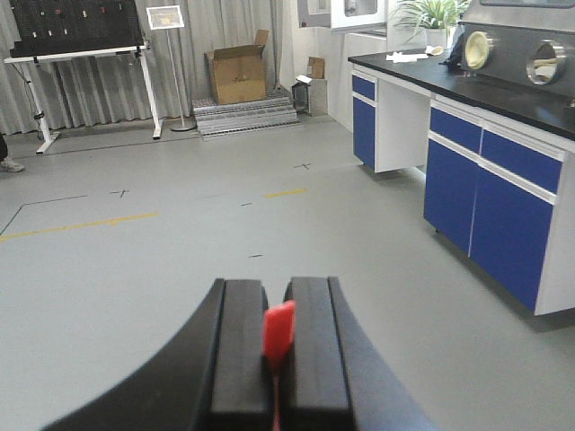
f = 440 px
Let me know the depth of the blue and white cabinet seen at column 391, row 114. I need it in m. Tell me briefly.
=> Depth: 2.622 meters.
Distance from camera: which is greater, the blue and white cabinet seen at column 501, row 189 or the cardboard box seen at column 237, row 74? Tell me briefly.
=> The cardboard box is deeper.
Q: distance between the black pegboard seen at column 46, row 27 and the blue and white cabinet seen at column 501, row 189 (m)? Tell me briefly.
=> Around 3.656 meters.
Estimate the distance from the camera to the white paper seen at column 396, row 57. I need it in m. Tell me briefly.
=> Looks like 2.574 meters.
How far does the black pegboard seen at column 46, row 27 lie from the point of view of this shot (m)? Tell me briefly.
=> Around 3.656 meters.
